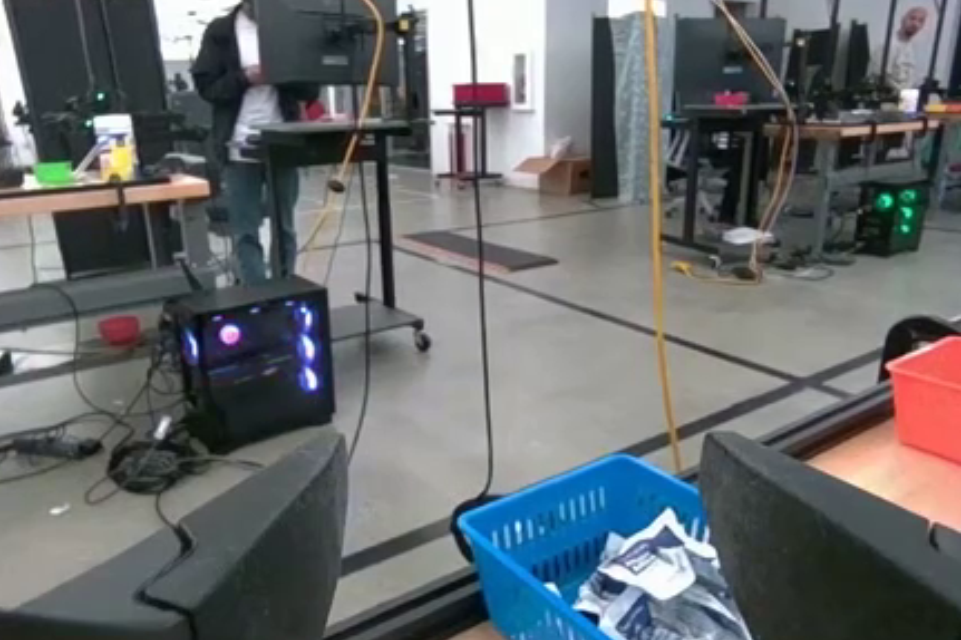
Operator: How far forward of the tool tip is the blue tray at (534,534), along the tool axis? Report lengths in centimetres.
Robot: ~20.1 centimetres
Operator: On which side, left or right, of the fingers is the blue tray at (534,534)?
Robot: right
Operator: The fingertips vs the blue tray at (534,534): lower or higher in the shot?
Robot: higher
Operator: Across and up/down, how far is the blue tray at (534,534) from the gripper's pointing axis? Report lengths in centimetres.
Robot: right 2.8 centimetres and down 15.9 centimetres
